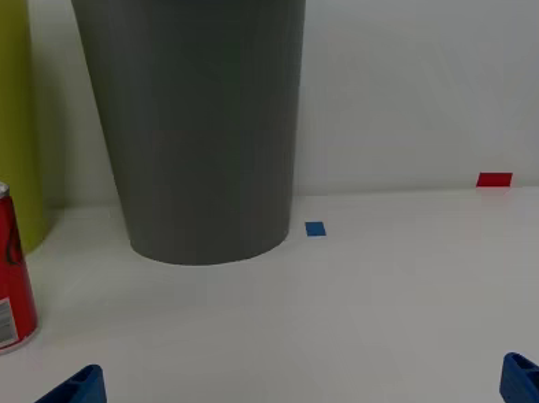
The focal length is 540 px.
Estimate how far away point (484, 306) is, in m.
0.405
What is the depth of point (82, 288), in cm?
43.3
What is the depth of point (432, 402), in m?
0.307
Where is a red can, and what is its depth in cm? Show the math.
Location: (2, 272)
Edges: (7, 185), (7, 350)
Span in the image = 350 − 185 = 165 px
True span ≈ 10.7 cm
Depth = focal length × true span ÷ span in the image = 540 × 10.7 ÷ 165 = 35.0 cm
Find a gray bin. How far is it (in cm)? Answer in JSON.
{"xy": [194, 122], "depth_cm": 41.6}
